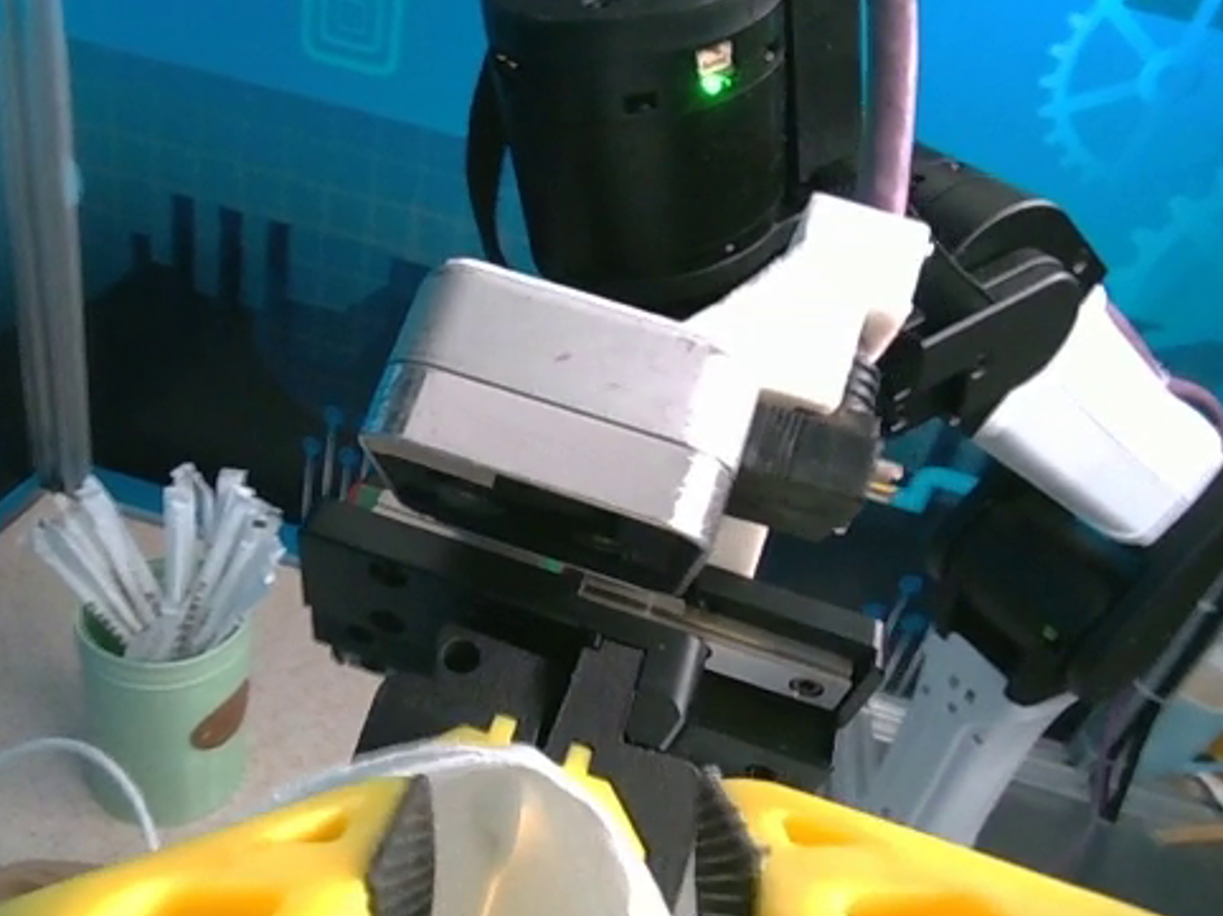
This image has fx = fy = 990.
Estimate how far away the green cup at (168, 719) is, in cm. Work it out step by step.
Real size ≈ 9.8 cm
Endpoints: (85, 716), (242, 723)
Size in pixels = √((242 − 85)² + (723 − 716)²) = 157 px
Distance = focal length × real size / size in pixels = 990 × 9.8 / 157 = 61.8 cm
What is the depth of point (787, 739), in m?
0.178
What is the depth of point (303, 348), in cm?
87.6
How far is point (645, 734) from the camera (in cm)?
15.0
